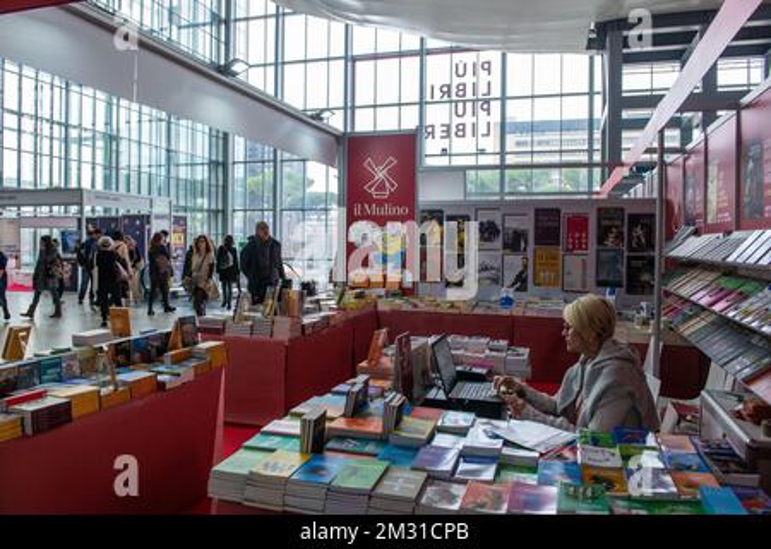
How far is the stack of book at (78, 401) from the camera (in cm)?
248.4
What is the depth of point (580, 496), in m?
1.763
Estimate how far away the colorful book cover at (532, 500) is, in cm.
177.1
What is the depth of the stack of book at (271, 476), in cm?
191.3
